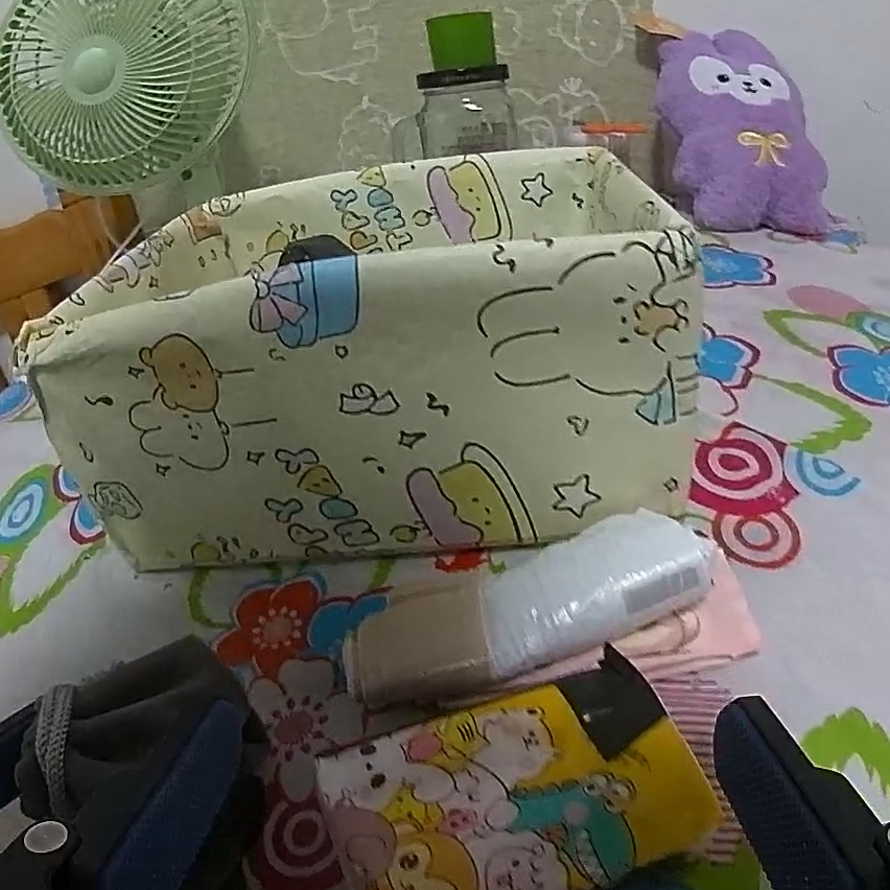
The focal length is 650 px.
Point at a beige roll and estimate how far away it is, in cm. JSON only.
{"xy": [418, 658], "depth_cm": 14.9}
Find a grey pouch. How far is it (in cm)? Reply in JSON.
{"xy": [135, 700], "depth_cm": 12.5}
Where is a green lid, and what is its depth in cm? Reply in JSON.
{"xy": [460, 41], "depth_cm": 37.6}
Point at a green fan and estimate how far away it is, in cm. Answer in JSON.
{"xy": [121, 72], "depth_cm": 30.2}
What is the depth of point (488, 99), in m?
0.40
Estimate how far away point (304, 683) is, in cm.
17.0
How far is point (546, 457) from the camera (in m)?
0.17
